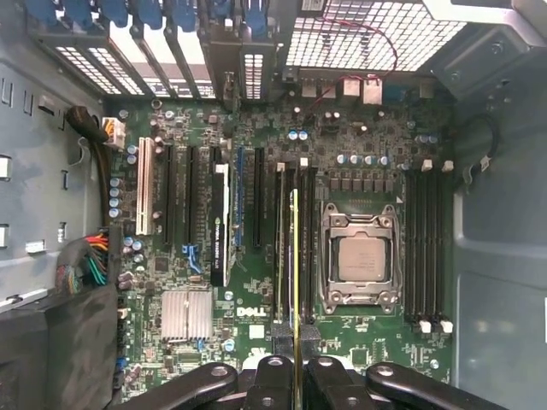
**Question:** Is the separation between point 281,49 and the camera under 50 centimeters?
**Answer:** yes

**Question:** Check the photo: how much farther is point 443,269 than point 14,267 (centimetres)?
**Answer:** 12.3 centimeters

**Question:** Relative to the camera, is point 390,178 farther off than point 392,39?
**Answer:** yes

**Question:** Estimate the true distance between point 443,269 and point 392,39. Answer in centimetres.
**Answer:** 21.0 centimeters

